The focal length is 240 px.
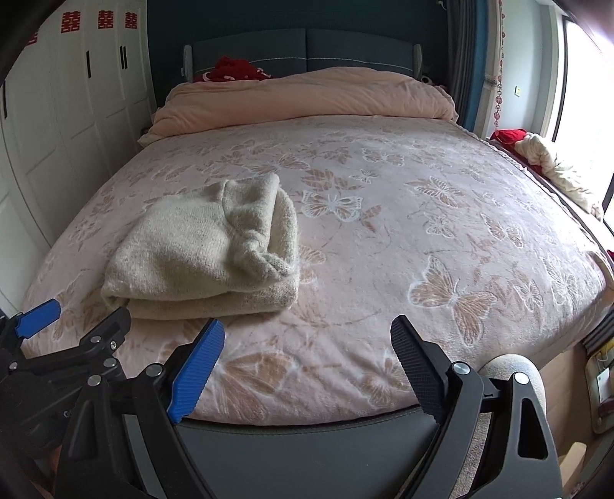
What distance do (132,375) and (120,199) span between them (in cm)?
49.8

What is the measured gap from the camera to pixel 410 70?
1.397 metres

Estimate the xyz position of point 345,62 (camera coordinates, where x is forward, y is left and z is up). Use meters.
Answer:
(1.361, -0.286, 1.510)

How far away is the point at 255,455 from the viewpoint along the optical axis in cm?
16.2

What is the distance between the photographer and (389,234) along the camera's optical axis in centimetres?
35.3

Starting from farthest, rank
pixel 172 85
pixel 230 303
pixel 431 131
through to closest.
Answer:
pixel 172 85 → pixel 431 131 → pixel 230 303

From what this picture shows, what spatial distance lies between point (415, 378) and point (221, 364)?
0.199 m

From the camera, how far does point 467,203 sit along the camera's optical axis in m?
0.434

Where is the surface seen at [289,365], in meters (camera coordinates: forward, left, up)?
(0.217, 0.019, -0.106)

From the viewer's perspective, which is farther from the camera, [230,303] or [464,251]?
[464,251]

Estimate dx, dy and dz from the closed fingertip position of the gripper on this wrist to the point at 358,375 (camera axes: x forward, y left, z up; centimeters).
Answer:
(8.2, -4.9, -8.0)

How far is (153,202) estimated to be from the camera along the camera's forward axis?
0.444m

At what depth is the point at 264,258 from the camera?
209mm

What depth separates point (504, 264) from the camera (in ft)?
0.975

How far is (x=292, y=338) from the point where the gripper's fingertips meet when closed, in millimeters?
118

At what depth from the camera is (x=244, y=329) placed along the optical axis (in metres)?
0.241

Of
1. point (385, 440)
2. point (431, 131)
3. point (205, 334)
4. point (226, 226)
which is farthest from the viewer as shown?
point (431, 131)

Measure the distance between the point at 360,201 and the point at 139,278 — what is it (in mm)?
370

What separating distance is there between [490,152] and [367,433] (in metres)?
1.192

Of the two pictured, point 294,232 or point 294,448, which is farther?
point 294,232

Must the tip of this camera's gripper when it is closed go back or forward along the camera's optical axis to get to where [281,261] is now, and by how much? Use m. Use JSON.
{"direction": "forward", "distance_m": 0.080}

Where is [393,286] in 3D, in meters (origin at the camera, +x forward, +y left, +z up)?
(0.279, -0.105, -0.036)

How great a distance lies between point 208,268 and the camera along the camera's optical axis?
8.38 inches

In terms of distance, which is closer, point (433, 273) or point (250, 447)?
point (250, 447)

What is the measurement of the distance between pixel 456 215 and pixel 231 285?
0.418 meters

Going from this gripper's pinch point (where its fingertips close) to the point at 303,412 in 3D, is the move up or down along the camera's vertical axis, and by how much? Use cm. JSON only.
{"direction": "down", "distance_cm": 11.0}

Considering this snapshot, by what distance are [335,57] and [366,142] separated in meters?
1.347
